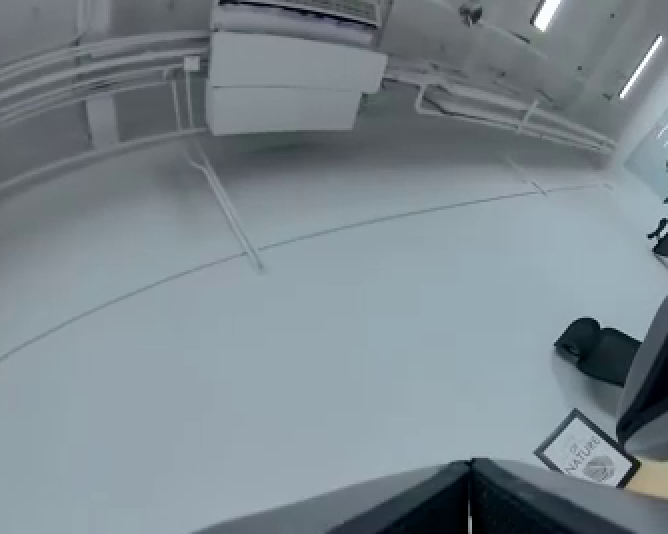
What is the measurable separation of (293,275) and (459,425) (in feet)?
2.672

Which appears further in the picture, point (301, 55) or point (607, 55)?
point (607, 55)

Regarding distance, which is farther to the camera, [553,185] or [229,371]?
[553,185]

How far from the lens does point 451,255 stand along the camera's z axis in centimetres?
141.4

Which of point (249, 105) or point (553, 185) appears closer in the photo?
point (249, 105)

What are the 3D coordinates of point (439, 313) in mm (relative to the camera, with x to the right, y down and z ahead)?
(410, 181, 1150)

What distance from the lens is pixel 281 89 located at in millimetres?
1522

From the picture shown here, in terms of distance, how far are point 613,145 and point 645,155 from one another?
616 millimetres

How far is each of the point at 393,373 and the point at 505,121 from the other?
2.391 metres

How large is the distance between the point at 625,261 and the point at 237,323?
9.084 feet

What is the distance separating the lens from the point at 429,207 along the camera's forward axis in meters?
1.684

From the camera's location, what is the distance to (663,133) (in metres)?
2.845

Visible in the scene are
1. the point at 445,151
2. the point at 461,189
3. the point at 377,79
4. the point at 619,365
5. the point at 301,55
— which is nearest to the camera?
the point at 619,365

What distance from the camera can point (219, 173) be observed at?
1.643 m

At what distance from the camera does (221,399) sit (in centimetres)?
87.3

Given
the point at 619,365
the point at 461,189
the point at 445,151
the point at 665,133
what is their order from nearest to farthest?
the point at 619,365 < the point at 461,189 < the point at 445,151 < the point at 665,133

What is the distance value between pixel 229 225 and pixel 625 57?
5407 millimetres

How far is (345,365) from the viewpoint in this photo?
971 millimetres

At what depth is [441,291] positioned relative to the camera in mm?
1235

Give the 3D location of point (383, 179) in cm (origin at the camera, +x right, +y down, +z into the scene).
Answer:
(27.0, -53.0, 181.5)

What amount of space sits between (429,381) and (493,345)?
346 mm

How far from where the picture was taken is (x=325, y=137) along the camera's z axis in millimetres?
2088

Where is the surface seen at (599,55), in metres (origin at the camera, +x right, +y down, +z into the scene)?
(3.406, -3.397, 2.886)
